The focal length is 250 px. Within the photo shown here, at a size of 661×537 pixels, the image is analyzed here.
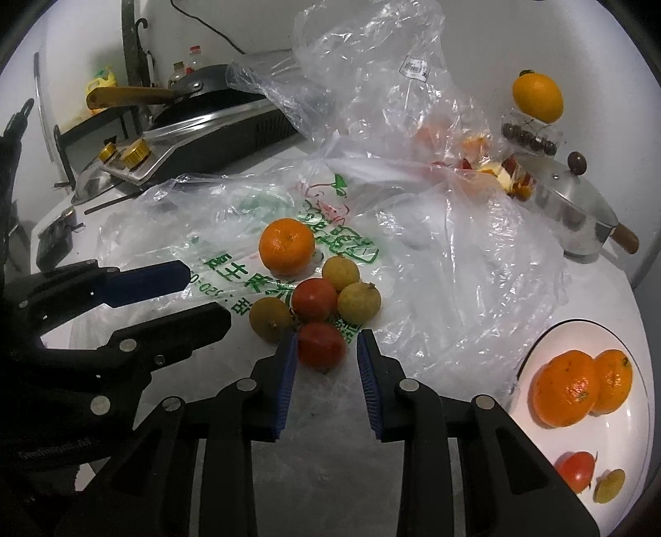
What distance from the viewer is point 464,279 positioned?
0.501 ft

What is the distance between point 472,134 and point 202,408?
41.1 centimetres

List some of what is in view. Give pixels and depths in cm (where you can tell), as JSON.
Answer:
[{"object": "steel pot", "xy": [566, 206]}, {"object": "white plate", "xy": [578, 330]}, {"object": "stove", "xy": [198, 136], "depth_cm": 24.4}, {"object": "orange", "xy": [286, 246], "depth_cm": 16.7}, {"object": "flattened clear plastic bag", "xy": [434, 289]}]

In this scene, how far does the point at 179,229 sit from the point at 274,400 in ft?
0.690

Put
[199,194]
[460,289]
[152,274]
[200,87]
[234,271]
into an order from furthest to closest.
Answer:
[200,87] > [199,194] > [234,271] > [460,289] > [152,274]

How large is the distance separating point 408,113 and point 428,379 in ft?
0.846

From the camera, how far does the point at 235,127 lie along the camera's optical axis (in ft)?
0.960

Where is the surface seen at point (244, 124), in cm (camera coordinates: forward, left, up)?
(30.3, 11.4, 20.5)

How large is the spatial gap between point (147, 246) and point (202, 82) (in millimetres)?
373

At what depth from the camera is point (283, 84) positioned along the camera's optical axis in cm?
31.6

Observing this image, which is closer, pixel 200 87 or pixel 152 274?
pixel 152 274

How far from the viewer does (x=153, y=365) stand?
7.1cm

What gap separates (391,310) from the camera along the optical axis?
0.508 ft

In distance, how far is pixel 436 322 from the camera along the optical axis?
0.460 ft

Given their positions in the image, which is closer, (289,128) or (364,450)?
(364,450)

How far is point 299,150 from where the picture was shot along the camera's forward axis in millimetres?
381

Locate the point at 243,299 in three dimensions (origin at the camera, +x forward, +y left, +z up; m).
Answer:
(0.173, 0.059, -0.020)

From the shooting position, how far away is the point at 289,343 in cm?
10.6
